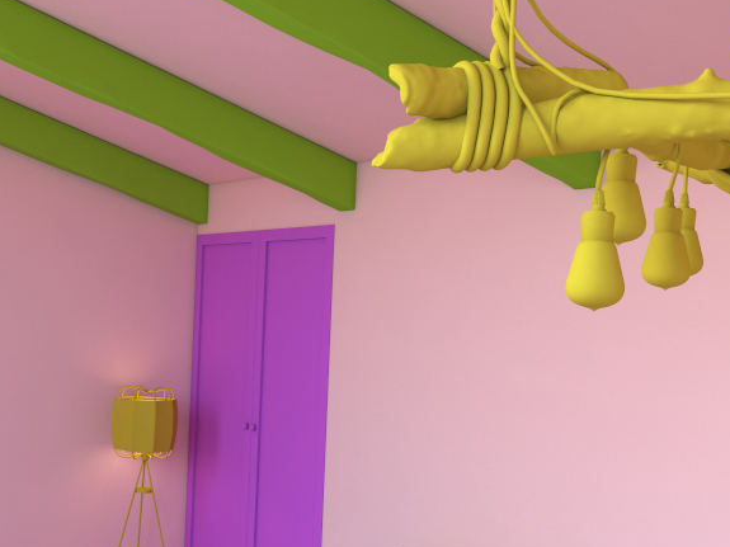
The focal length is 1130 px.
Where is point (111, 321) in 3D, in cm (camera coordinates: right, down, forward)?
(-178, 34, 776)

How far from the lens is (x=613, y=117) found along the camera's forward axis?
1972mm

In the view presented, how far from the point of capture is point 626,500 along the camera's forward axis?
16.7ft

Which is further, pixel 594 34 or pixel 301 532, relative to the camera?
pixel 301 532

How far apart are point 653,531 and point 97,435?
4133 millimetres

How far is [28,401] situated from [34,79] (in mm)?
2173

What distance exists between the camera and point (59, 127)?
24.3ft

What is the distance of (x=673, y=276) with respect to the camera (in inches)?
96.8

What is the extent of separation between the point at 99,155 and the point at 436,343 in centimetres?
289

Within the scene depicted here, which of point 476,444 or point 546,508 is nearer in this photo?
point 546,508

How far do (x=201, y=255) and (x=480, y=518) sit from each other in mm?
3268

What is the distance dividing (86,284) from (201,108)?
82.9 inches

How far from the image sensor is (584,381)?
209 inches

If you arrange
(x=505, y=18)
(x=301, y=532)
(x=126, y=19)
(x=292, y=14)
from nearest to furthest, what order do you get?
(x=505, y=18)
(x=292, y=14)
(x=126, y=19)
(x=301, y=532)

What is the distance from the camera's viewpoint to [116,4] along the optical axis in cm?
523

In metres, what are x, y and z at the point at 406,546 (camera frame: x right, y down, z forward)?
(0.23, 1.51, 6.20)

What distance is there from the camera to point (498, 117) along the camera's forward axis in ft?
6.63

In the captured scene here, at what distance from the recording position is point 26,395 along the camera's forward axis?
736cm

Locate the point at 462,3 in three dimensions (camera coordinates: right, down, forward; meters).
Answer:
(0.37, -1.04, 4.43)

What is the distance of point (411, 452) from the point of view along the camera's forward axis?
20.4ft

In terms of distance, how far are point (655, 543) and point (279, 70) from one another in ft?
9.20

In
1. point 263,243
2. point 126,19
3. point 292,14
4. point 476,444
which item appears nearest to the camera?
point 292,14
